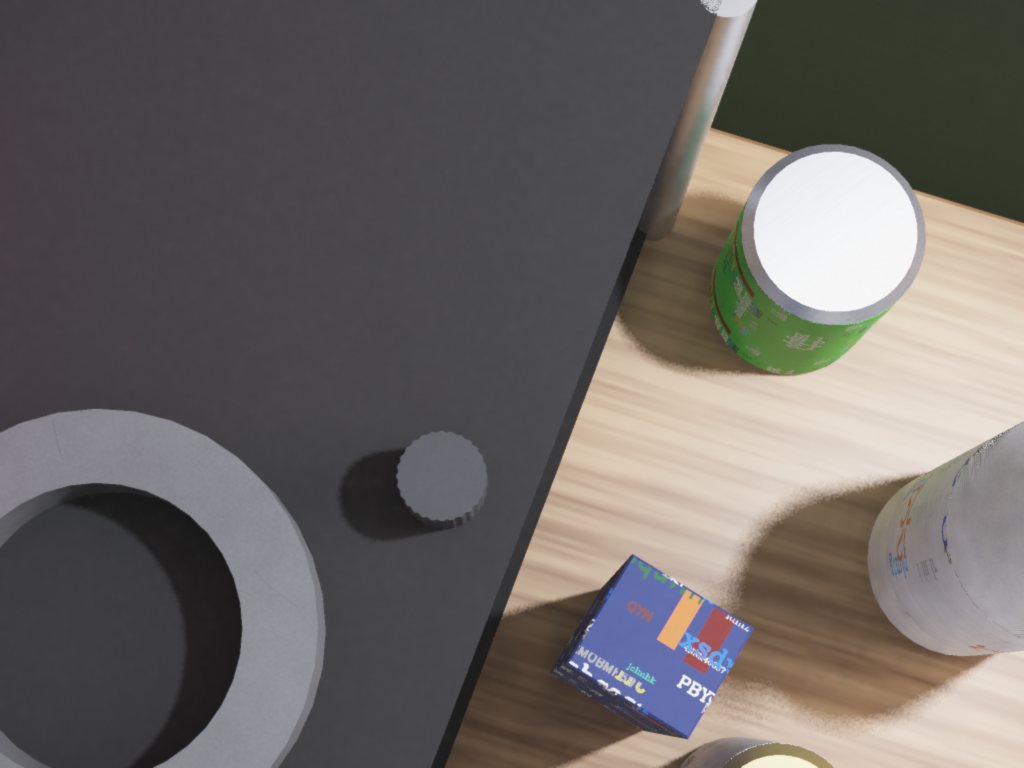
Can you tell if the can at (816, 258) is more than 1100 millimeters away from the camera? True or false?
false
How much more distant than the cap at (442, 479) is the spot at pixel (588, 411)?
315 millimeters
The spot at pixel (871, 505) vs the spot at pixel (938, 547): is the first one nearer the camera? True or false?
false
